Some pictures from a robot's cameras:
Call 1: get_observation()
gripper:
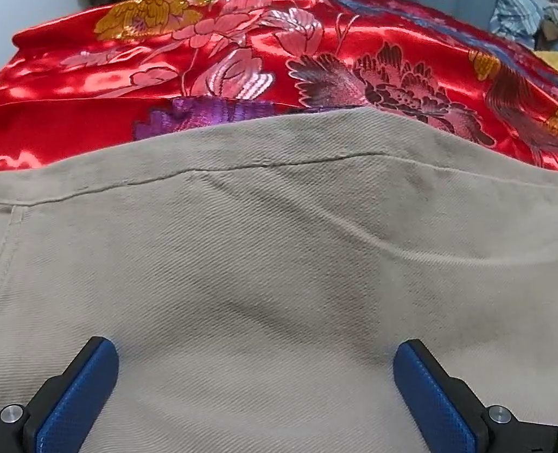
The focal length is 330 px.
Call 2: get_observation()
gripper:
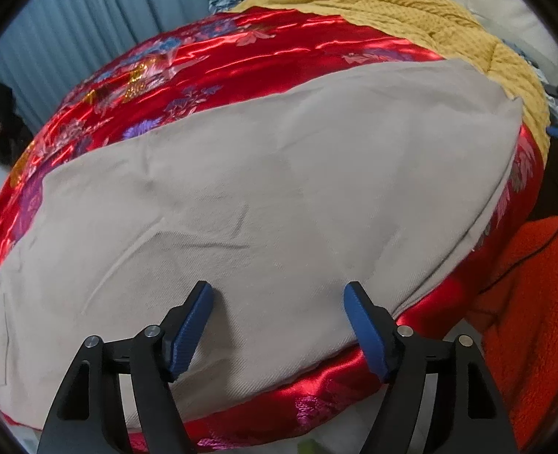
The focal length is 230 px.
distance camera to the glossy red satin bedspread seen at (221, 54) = 327 millimeters
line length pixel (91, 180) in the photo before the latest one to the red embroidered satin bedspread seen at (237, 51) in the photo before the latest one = 131 millimeters
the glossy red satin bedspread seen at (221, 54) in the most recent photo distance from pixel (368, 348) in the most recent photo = 476 millimeters
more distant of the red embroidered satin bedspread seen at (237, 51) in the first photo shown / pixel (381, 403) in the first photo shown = The red embroidered satin bedspread seen at (237, 51) in the first photo shown
